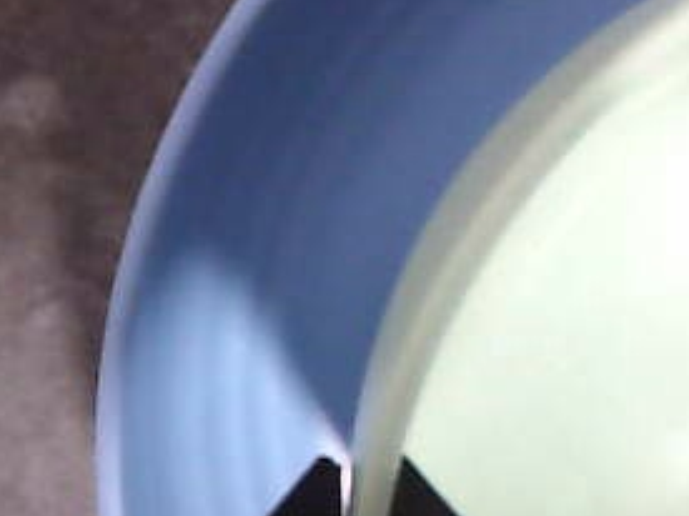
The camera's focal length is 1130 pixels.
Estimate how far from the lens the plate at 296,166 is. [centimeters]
16 cm

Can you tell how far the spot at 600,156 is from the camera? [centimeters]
13 cm

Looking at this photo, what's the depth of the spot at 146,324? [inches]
6 in

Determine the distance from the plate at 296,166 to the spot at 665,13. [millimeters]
68 mm

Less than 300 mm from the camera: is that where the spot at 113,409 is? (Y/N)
Y

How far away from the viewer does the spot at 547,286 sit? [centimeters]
14 cm

